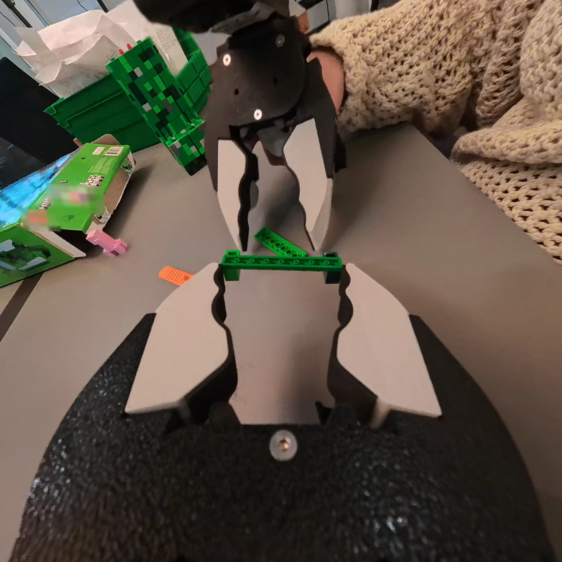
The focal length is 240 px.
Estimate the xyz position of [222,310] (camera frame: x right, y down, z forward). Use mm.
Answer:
(-26, 13, 106)

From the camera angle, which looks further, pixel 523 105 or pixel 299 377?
pixel 523 105

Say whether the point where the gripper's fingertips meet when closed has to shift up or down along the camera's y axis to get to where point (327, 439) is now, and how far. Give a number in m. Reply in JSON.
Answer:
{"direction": "down", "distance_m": 0.043}

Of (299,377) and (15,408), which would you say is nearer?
(299,377)

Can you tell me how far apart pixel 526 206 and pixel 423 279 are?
0.08 meters

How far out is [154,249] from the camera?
30.5 cm

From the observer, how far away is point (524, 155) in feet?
0.48

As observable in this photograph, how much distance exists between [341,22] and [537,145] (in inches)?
7.66

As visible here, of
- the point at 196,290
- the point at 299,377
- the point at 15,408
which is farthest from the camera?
the point at 15,408

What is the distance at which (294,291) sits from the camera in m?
0.20

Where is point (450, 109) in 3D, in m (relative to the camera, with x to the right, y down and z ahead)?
(0.179, -0.182, 0.249)

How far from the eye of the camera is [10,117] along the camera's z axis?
0.95 m

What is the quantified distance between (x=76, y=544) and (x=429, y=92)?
35.5 centimetres

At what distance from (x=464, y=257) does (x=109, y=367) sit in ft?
0.67

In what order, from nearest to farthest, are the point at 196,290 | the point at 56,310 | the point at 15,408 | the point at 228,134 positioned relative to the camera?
the point at 196,290
the point at 228,134
the point at 15,408
the point at 56,310

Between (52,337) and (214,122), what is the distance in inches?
12.00

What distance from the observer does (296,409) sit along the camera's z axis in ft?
0.48

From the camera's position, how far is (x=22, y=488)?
0.603 feet

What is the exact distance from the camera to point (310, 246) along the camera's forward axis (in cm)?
21.5

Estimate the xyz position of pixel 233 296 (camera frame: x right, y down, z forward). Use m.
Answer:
(-0.043, 0.014, 0.215)

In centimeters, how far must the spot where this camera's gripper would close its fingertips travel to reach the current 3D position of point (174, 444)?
10.6

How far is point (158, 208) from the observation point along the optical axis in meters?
0.36

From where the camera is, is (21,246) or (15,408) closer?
(15,408)

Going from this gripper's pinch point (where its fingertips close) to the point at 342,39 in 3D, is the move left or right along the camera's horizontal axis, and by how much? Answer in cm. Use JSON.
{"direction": "right", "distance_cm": 5.4}

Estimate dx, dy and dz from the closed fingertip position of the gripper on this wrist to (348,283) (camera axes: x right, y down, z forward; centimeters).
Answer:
(3.1, 1.0, -3.5)

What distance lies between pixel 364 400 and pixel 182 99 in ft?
1.45

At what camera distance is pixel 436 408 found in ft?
0.20
